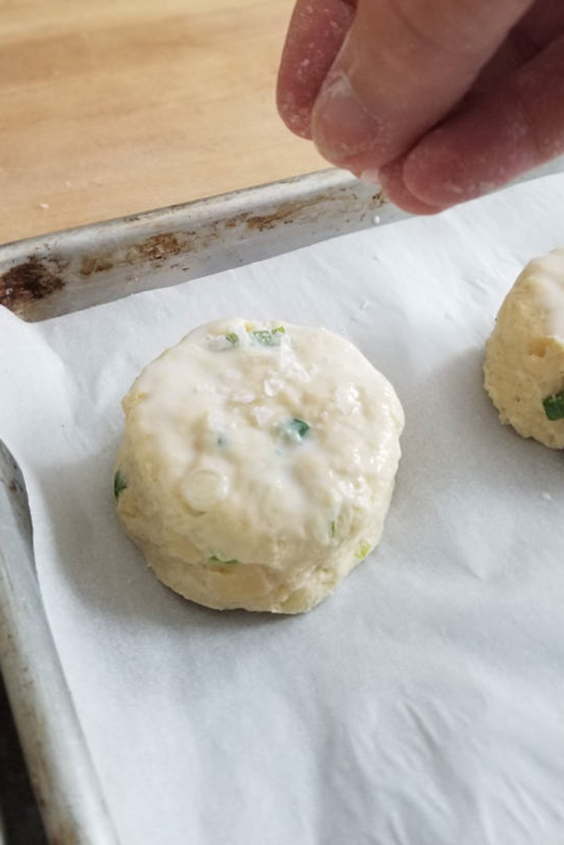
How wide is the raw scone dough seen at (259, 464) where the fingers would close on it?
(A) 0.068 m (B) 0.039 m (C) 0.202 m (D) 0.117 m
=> (A) 0.068 m
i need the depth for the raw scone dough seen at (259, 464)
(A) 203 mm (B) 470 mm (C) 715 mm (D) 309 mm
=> (D) 309 mm
